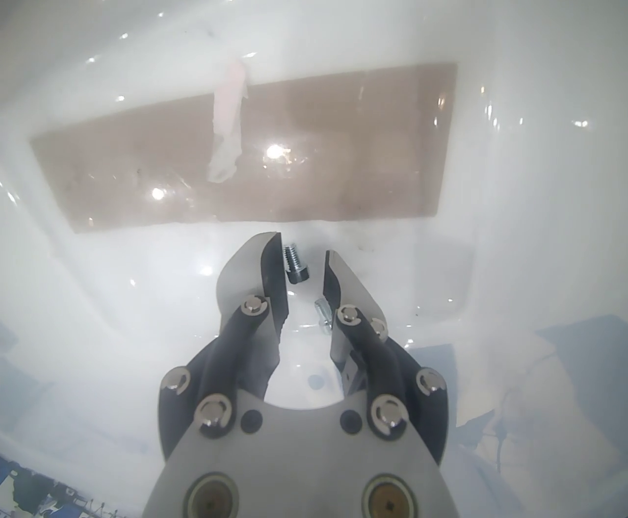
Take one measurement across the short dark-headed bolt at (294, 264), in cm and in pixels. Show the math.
Physical span: about 2.1 cm
Opposite edges: (288, 245), (300, 282)
Apparent span = sqrt((300 - 288)^2 + (282 - 245)^2) = 39 px
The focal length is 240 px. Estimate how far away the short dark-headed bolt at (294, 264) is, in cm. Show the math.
Distance from the camera = focal length * physical span / apparent span = 240 * 2.1 / 39 = 12.9 cm
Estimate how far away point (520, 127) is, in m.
0.09
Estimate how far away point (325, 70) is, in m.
0.09
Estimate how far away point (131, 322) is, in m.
0.18
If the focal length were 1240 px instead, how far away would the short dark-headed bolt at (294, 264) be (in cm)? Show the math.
Distance from the camera = focal length * physical span / apparent span = 1240 * 2.1 / 39 = 66.8 cm
